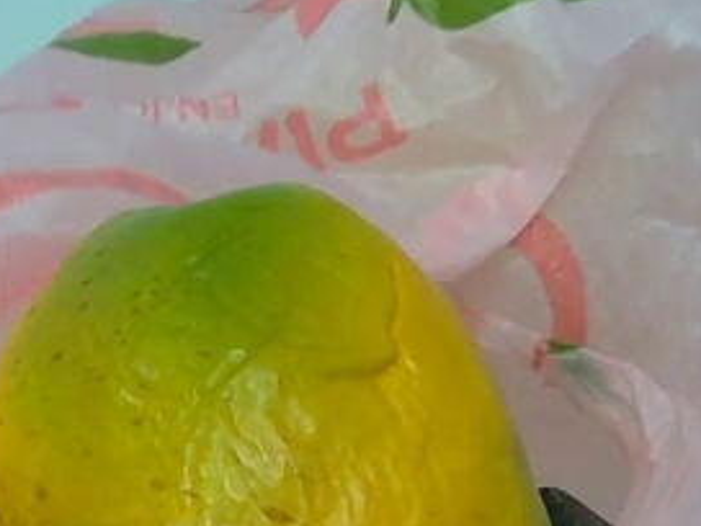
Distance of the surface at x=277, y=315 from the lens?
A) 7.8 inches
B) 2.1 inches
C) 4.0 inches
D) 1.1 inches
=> C
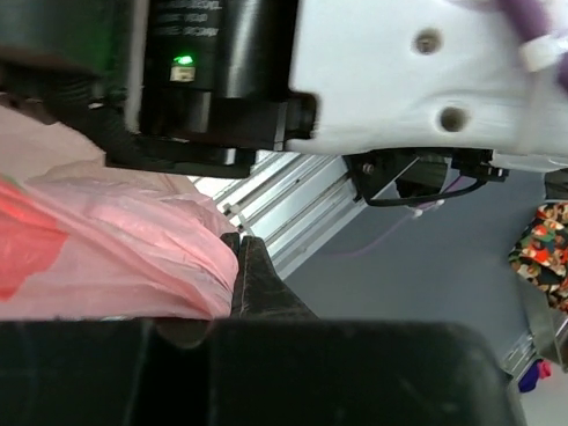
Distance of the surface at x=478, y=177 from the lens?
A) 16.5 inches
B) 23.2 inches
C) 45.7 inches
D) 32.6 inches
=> A
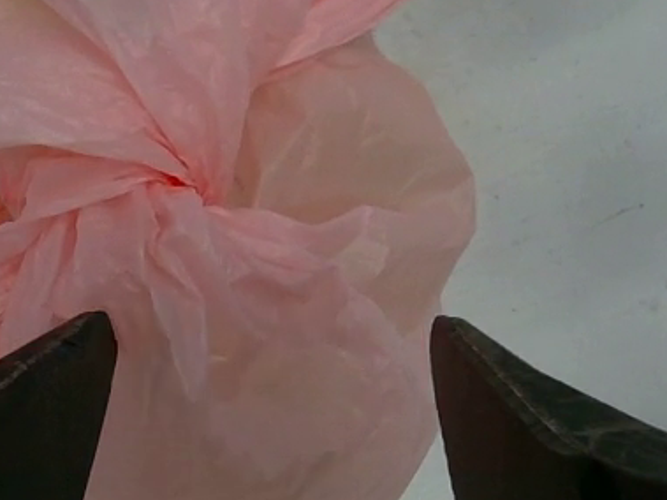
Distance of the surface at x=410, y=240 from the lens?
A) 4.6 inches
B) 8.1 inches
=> B
